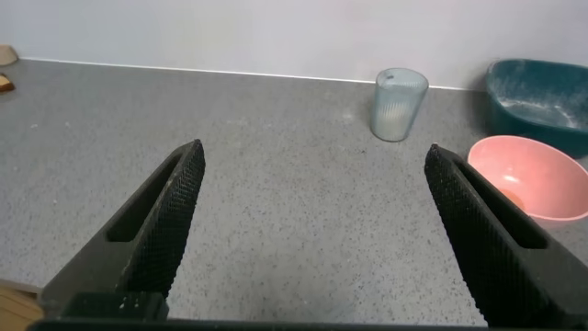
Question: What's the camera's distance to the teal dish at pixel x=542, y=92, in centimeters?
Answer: 57.6cm

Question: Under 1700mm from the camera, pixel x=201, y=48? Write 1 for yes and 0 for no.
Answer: 1

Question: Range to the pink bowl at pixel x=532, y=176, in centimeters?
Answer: 43.4cm

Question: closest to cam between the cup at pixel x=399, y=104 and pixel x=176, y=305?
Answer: pixel x=176, y=305

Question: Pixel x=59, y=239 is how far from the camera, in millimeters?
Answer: 434mm

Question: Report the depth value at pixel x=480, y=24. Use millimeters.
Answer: 562mm

